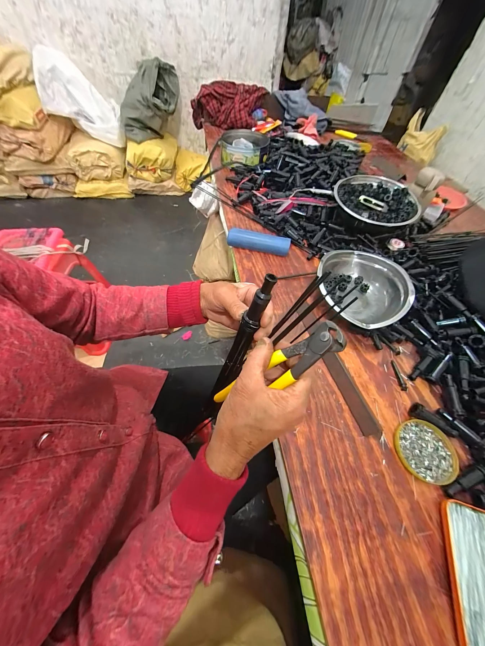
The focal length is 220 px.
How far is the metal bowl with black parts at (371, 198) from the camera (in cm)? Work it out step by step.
Edges: (333, 193), (420, 209)
Physical size ≈ 24.9 cm
Size in pixels = √((420 − 333)² + (209 − 193)²) = 88 px
Distance from the camera = focal length × physical size / size in pixels = 220 × 24.9 / 88 = 62.2 cm
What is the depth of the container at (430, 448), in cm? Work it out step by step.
Edges: (398, 425), (454, 481)
Physical size ≈ 12.0 cm
Size in pixels = √((454 − 398)² + (481 − 425)²) = 79 px
Distance from the camera = focal length × physical size / size in pixels = 220 × 12.0 / 79 = 33.4 cm
